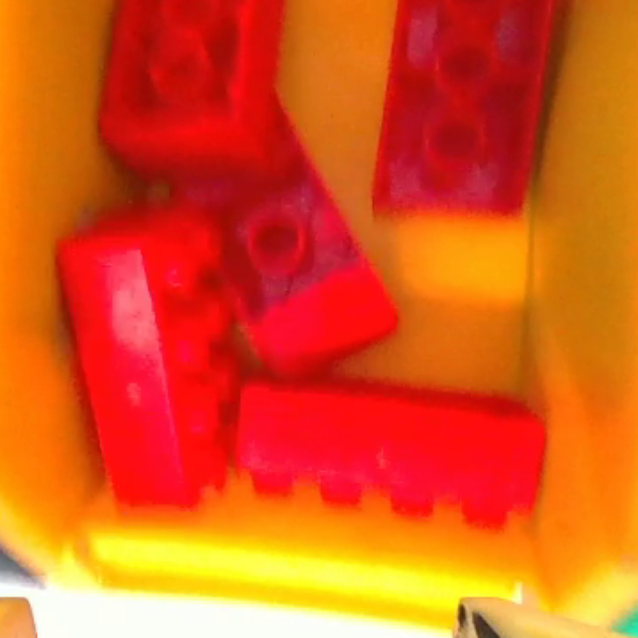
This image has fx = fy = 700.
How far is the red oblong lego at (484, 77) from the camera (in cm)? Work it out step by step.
Actual span ≈ 3.1 cm
Endpoints: (391, 65), (541, 85)
Apparent span = sqrt((541 - 391)^2 + (85 - 65)^2) = 151 px
Depth = focal length * actual span / apparent span = 700 * 3.1 / 151 = 14.4 cm
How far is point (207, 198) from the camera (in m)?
0.161
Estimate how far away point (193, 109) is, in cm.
14.3
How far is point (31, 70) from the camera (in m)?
0.126
